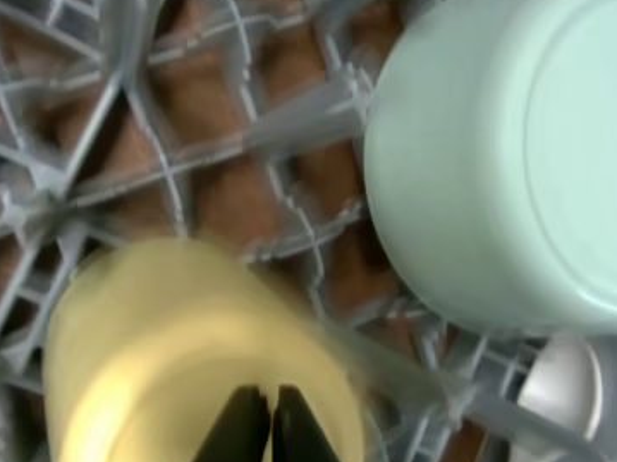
The white spoon at (564, 395): how much farther than the surface at (150, 97), in millimetres?
by 41 mm
The bowl at (573, 146) is how far from the camera, in millimetres?
About 142 mm from the camera.
From where this photo was taken, how far away is the surface at (330, 210), in millimetres?
The surface at (330, 210) sits about 221 mm away.
Estimate the true distance between the white spoon at (564, 395) and the surface at (360, 342). Use millimetres.
Around 86 mm.
What's the distance from my viewpoint to the surface at (244, 395), in millimetres?
About 86 mm from the camera.
Is the surface at (210, 234) more in the foreground than the surface at (612, 93)?
No
Give me the depth of the surface at (260, 181). Use millimetres.
210 mm.
What's the depth of the surface at (360, 342) in this frame, in millimetres?
About 223 mm from the camera.
